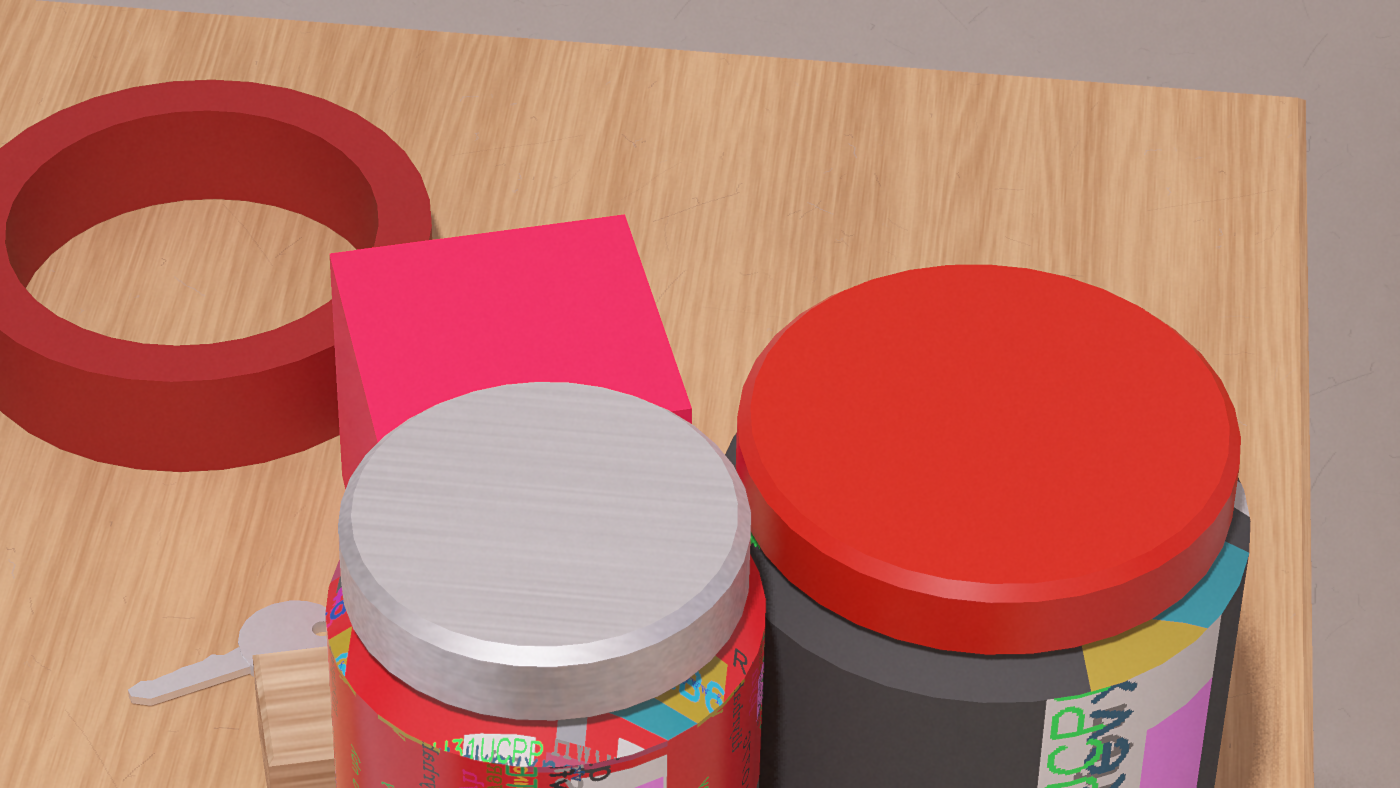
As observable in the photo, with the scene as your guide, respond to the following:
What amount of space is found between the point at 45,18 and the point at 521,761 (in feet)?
1.248

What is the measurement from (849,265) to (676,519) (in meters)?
0.267

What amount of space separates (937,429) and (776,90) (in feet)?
0.914

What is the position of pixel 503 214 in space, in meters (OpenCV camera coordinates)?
(-0.042, -0.039, 0.863)

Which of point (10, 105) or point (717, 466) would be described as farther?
point (10, 105)

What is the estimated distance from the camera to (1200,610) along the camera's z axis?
626mm

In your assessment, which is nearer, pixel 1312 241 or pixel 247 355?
pixel 247 355

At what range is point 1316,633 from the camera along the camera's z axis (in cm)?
207.4

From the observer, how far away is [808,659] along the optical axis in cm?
62.2

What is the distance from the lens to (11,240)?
0.826 metres

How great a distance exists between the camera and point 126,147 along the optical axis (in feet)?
2.789

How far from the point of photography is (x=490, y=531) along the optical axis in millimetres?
589

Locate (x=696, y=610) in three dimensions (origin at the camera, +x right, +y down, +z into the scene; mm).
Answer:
(-1, 31, 579)

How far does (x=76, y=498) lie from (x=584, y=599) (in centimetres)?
24.1

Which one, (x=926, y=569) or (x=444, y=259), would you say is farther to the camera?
(x=444, y=259)

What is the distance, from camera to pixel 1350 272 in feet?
7.524

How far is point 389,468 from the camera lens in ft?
1.964

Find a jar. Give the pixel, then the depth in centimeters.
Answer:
(991, 538), 61.1 centimeters
